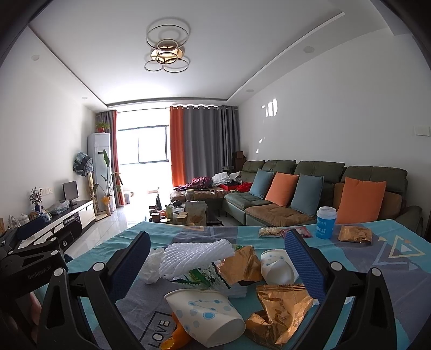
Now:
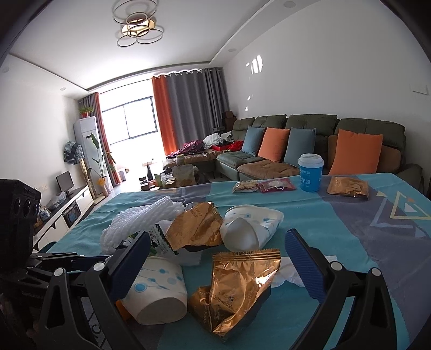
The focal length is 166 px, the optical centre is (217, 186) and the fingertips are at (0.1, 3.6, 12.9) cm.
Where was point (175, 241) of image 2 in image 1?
[230, 277]
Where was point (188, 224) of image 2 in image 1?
[238, 263]
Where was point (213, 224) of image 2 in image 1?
[253, 264]
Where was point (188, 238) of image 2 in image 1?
[241, 274]
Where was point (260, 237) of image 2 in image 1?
[295, 274]
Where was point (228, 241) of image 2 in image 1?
[269, 277]
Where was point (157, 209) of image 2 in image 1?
[219, 250]
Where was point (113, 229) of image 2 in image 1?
[171, 263]
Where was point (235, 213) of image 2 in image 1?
[271, 255]
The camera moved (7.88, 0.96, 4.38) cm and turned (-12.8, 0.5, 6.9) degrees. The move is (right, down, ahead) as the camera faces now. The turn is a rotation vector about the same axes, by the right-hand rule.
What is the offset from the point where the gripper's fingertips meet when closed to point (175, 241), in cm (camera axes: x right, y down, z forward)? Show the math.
In image 1: (230, 277)
Lens distortion: too large to triangulate
Depth by eye ≈ 18.9 cm
Right of the camera ≈ -5.1 cm
Down from the camera ≈ 6.6 cm
Offset = (right, down, depth) - fingertips = (-5.1, 6.6, 18.9) - (0.1, 3.6, 12.9) = (-5.2, 3.0, 6.0) cm
Would the fingertips close on that exact spot? no
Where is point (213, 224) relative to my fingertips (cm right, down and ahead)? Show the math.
In image 1: (253, 264)
Lens distortion: too large to triangulate
Depth by eye ≈ 23.2 cm
Right of the camera = (x - centre x) * depth / focal length = (213 - 217) * 23.2 / 166 = -0.6 cm
Down from the camera = (y - centre y) * depth / focal length = (224 - 186) * 23.2 / 166 = 5.3 cm
Offset = (right, down, depth) - fingertips = (-0.6, 5.3, 23.2) - (0.1, 3.6, 12.9) = (-0.7, 1.7, 10.3) cm
Would the fingertips close on that exact spot? no
